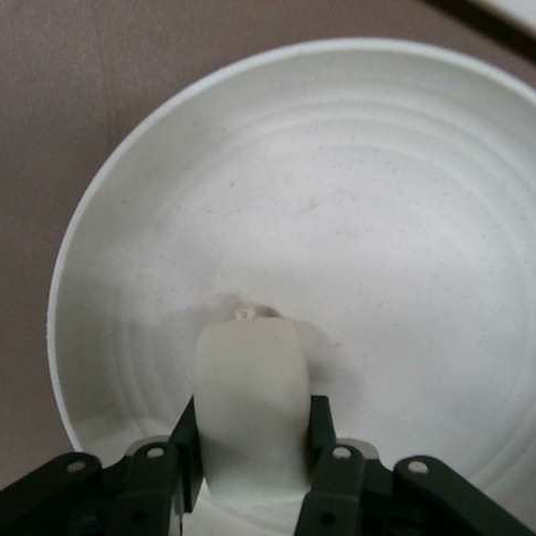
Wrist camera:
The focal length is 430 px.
How far off is the bun from whoever took this picture?
A: 13.2 cm
B: 23.8 cm
=> A
How far off is the plate from whoever took this picture?
A: 26.4 cm
B: 8.6 cm
C: 15.1 cm
=> C
check: width of the bun < 1.5 cm?
A: Yes
B: No
=> B
real length of the bun?
A: 5.8 cm
B: 1.4 cm
C: 11.5 cm
D: 2.9 cm
=> A
